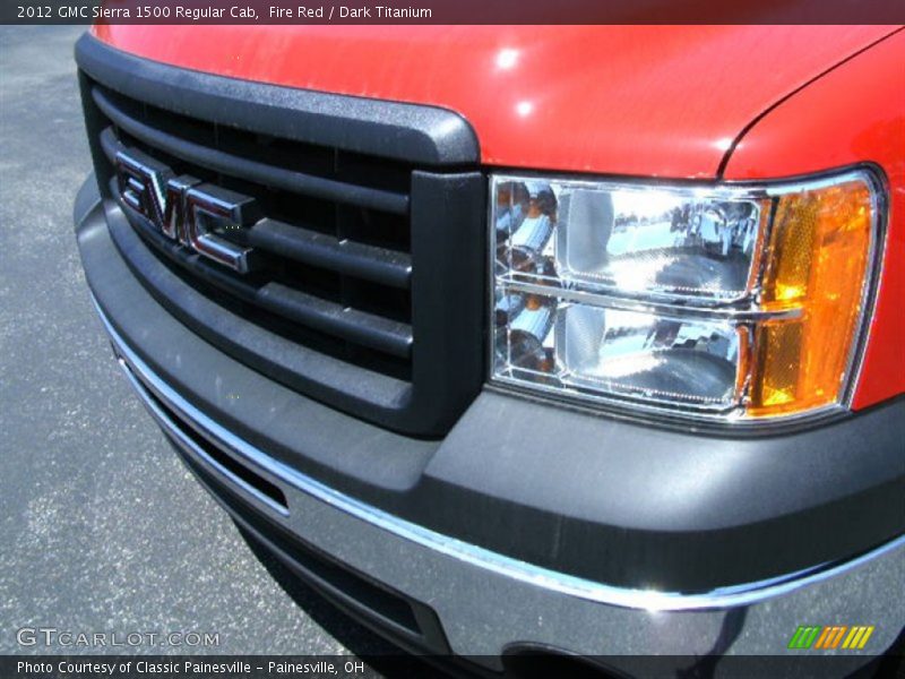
the black plastic grille surround at pixel (313, 234) depth estimate (metres):
1.8
the chrome headlight bezel at pixel (695, 304) depth estimate (metres):
1.5
the amber turn signal lens at pixel (811, 298) depth estimate (metres):
1.5
the clear headlight lens at pixel (681, 290) depth estimate (metres):
1.5
the spot at (396, 371) depth estimate (metres):
1.8
